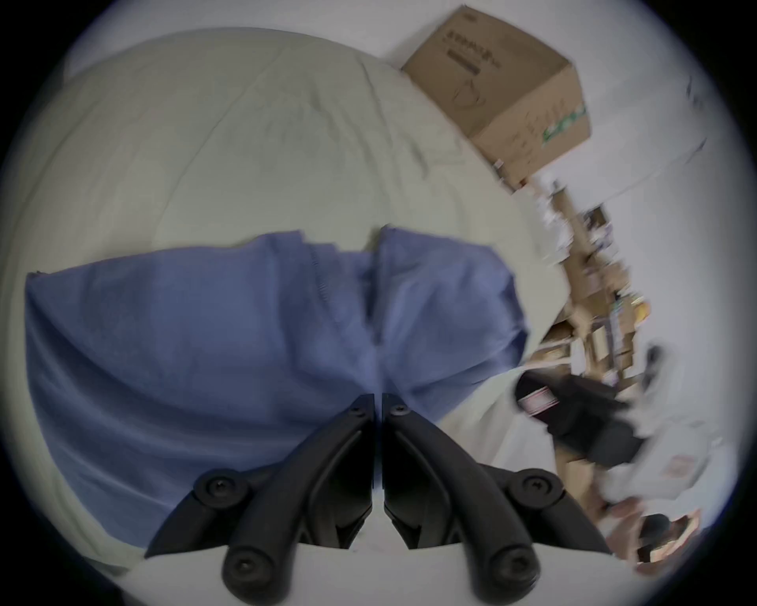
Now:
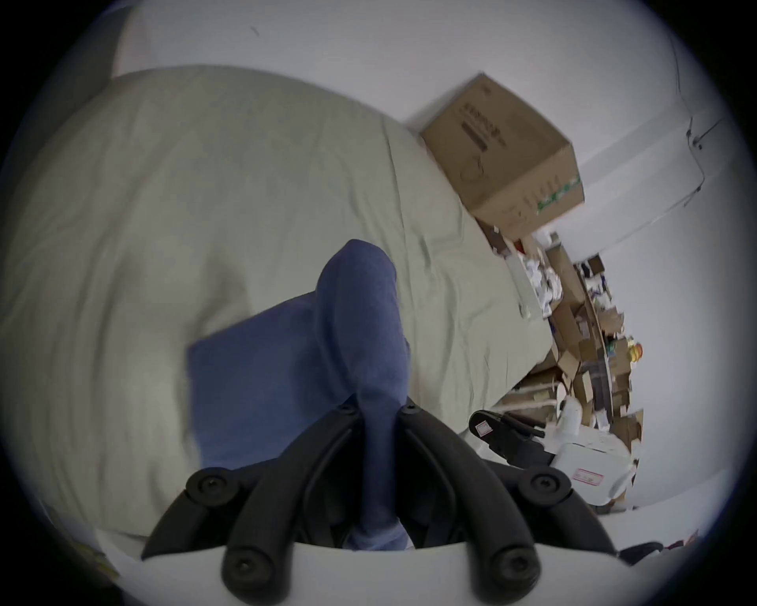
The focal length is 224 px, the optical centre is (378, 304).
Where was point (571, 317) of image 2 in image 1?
[580, 269]
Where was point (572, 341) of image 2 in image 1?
[581, 295]
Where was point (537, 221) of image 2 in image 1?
[542, 157]
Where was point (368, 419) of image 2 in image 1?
on the gripper
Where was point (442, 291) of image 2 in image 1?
[449, 205]
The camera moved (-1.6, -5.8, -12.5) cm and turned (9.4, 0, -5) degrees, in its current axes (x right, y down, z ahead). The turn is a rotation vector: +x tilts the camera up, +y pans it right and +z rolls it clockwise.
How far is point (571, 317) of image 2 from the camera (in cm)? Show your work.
Same point in image 1: (580, 269)
Lens distortion: too large to triangulate
Depth by eye ≈ 122.7 cm
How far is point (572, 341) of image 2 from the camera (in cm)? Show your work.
Same point in image 1: (581, 295)
Lens distortion: too large to triangulate
Depth by eye ≈ 120.7 cm
